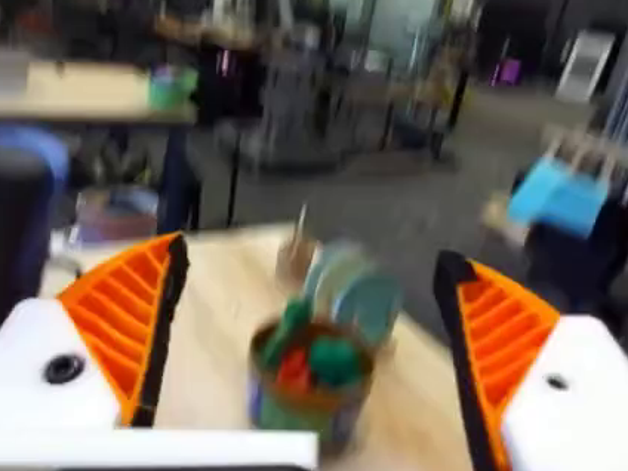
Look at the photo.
Q1. Quick one: the spot at pixel [422, 267] or the spot at pixel [369, 40], which is farther out from the camera?
a) the spot at pixel [422, 267]
b) the spot at pixel [369, 40]
A1. b) the spot at pixel [369, 40]

Q2. How far from the camera would you say the spot at pixel [304, 51] is?
a) 13.6 ft
b) 2.9 ft
c) 6.3 ft
d) 29.4 ft
A2. a) 13.6 ft

Q3. How far from the camera would you say the spot at pixel [262, 27] is?
a) 8.6 ft
b) 55.5 ft
c) 16.1 ft
d) 29.9 ft
A3. c) 16.1 ft

Q4. Distance of the spot at pixel [282, 125] from the lens?
a) 27.8 ft
b) 13.5 ft
A4. b) 13.5 ft

Q5. Find the real distance, not the image one, between the spot at pixel [282, 125] and the spot at pixel [422, 267].
a) 1.4 ft
b) 0.7 ft
c) 5.5 ft
d) 2.8 ft
A5. c) 5.5 ft

Q6. At what distance from the camera does the spot at pixel [396, 160] appear?
a) 67.2 ft
b) 135.5 ft
c) 33.4 ft
d) 16.6 ft
A6. d) 16.6 ft

Q7. Find the real distance, not the image one, between the spot at pixel [119, 34] and the spot at pixel [369, 40].
a) 9.5 ft
b) 2.8 ft
c) 6.4 ft
d) 4.3 ft
A7. a) 9.5 ft

Q8. Determine whether the spot at pixel [119, 34] is positioned at a distance of less than 30 ft from the camera.
a) No
b) Yes
A8. b) Yes

